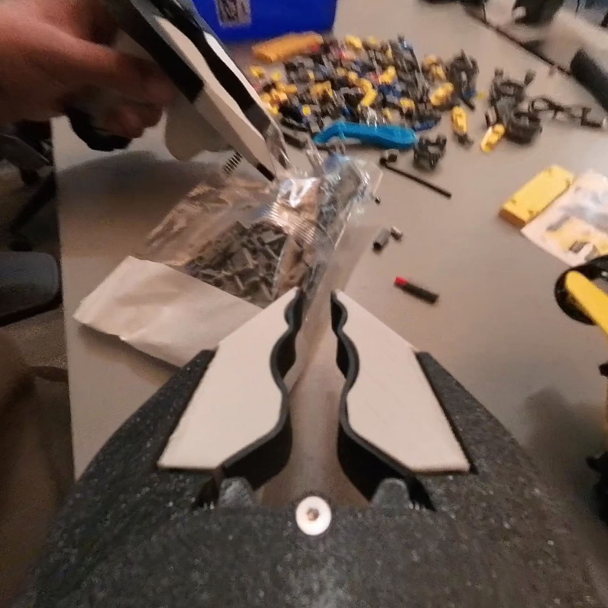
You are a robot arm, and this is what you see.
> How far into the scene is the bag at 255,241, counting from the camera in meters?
Approximately 0.186 m
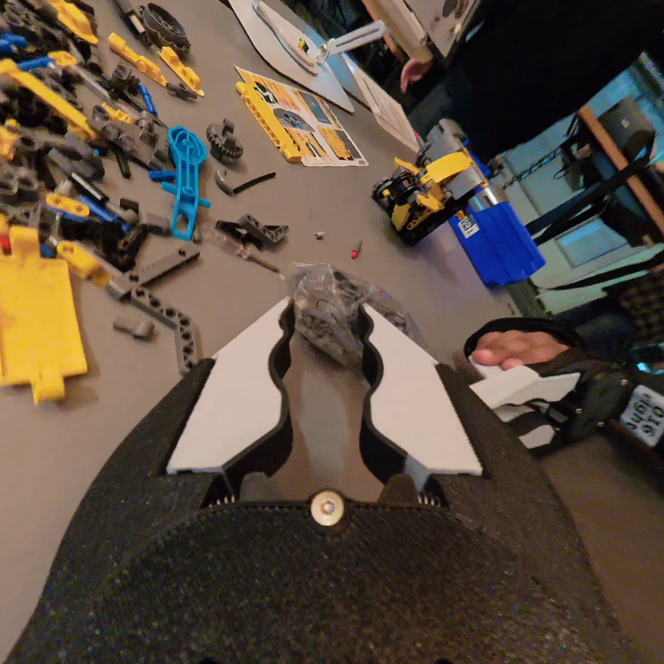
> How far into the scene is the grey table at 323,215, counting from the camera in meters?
Approximately 0.299 m
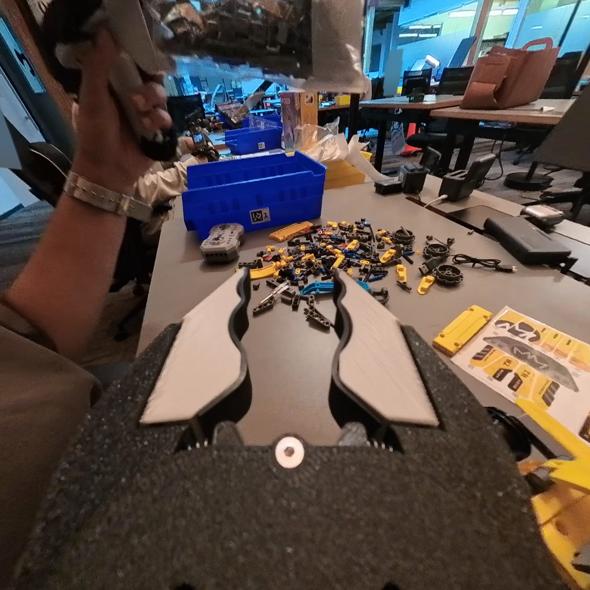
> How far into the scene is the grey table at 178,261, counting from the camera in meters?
Approximately 0.457 m
